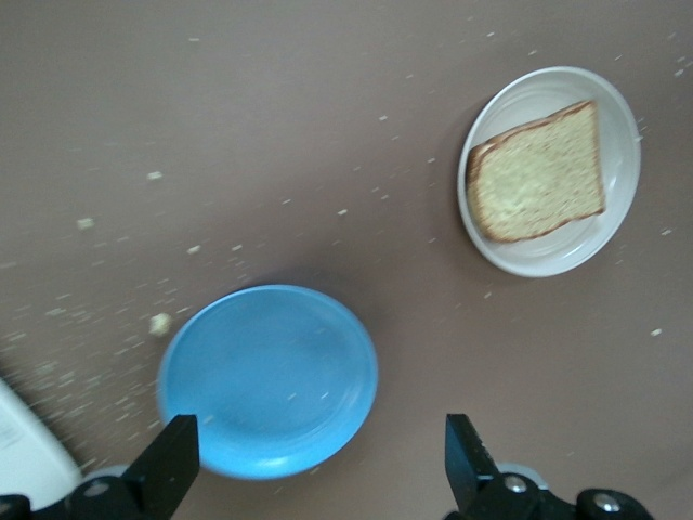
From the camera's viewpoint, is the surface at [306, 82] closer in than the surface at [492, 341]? yes
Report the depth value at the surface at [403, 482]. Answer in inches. approximately 18.9 in
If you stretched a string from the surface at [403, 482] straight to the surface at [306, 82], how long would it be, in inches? approximately 17.1 in
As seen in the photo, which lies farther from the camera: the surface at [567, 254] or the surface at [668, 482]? the surface at [668, 482]
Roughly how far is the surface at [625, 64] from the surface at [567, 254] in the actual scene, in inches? approximately 7.8 in
